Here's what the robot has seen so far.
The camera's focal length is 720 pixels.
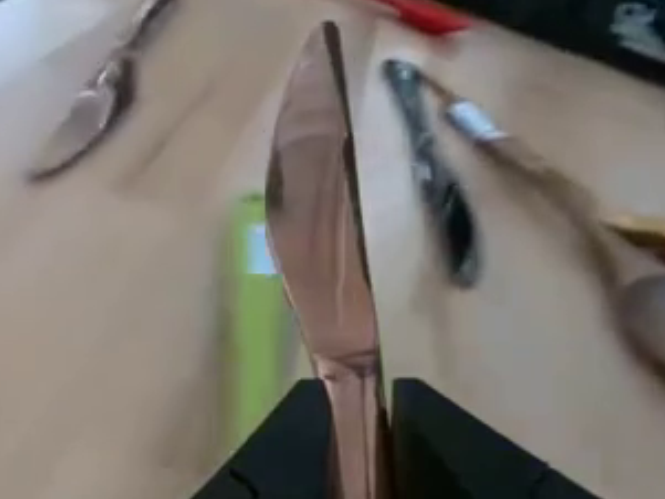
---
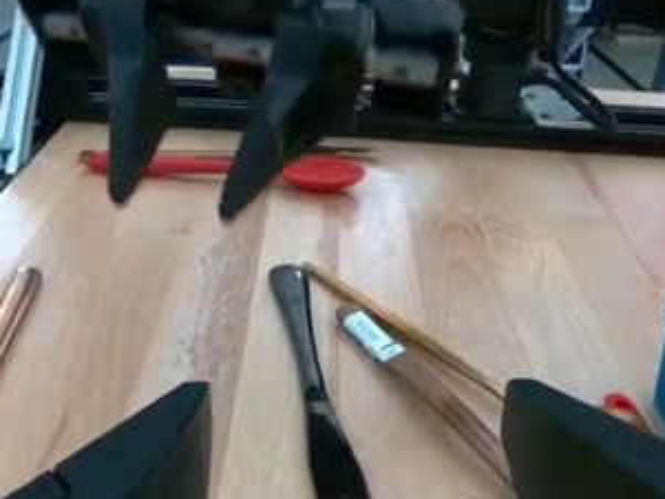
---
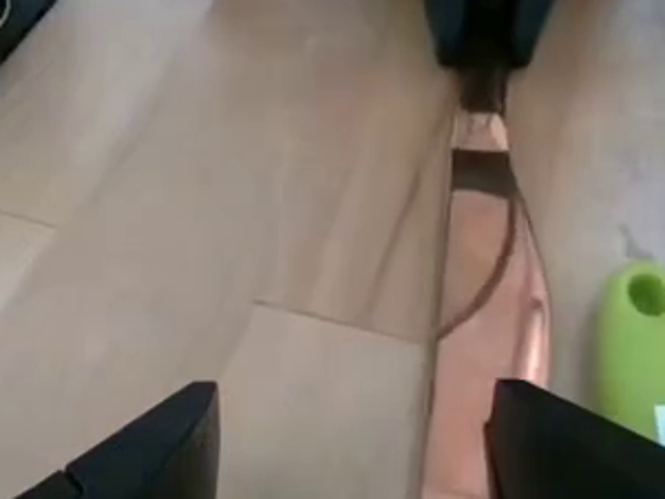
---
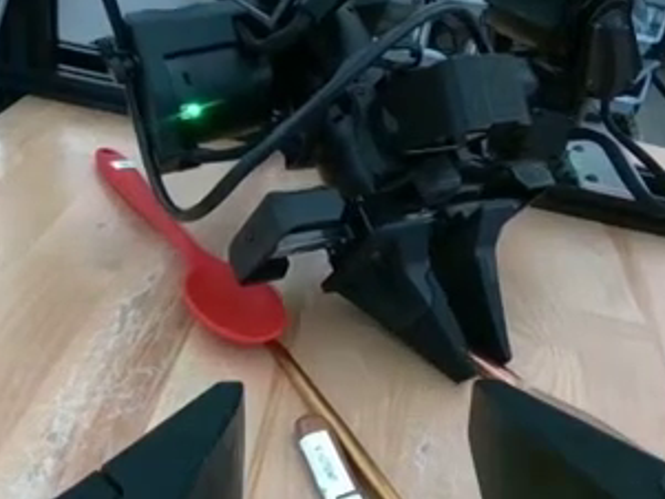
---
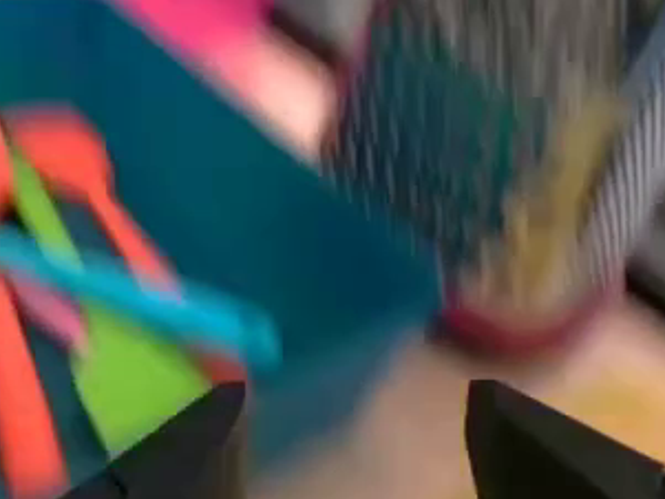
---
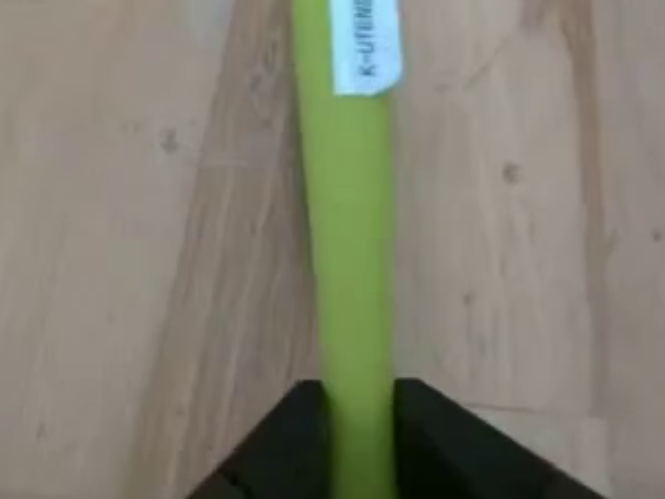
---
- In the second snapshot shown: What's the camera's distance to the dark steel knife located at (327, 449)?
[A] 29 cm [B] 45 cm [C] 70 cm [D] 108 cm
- [A]
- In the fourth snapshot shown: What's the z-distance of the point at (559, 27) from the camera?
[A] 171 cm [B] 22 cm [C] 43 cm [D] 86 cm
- [C]
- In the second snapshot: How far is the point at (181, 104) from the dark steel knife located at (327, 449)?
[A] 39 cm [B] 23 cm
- [A]
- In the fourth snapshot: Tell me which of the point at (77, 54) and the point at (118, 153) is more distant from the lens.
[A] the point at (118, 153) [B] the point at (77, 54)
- [B]
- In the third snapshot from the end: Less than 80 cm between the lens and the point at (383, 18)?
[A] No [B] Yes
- [B]
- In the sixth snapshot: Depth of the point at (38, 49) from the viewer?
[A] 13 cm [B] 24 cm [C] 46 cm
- [A]
